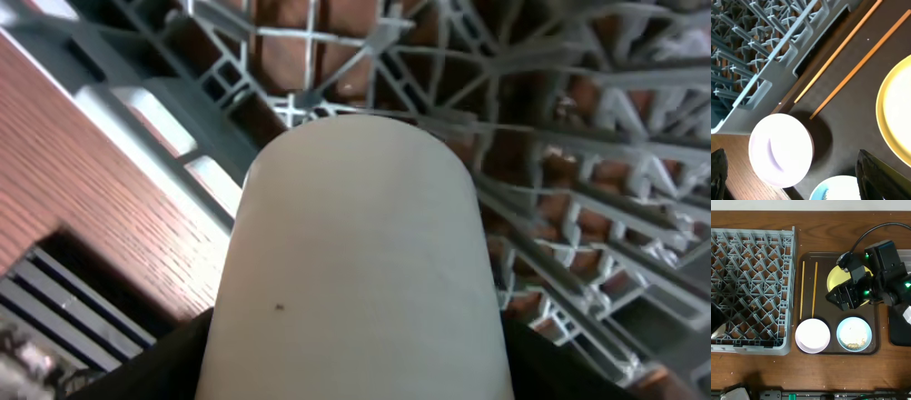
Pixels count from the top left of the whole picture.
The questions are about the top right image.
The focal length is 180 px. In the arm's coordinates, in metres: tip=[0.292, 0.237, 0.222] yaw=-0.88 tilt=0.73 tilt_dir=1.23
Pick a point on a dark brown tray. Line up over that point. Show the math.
Dark brown tray: at (852, 128)
Spot straight below the gripper: (847, 143)
Offset right in the picture ≈ 0.010 m
Offset up in the picture ≈ 0.024 m
Picture right, in the arm's axes = (cos(yaw), sin(yaw)) = (cos(-0.88), sin(-0.88)) = (0.637, -0.771)
Picture up, in the arm's axes = (-sin(yaw), cos(yaw)) = (0.771, 0.637)
Move = offset right * picture right + offset up * picture up = 0.010 * (0.637, -0.771) + 0.024 * (0.771, 0.637) = (0.025, 0.008) m
New position = tip + move = (0.292, 0.237) + (0.025, 0.008) = (0.317, 0.245) m
Length of the move = sqrt(0.025^2 + 0.008^2) = 0.026 m
Lined up before moving (within 0.02 m)? 0.026 >= 0.02, so no
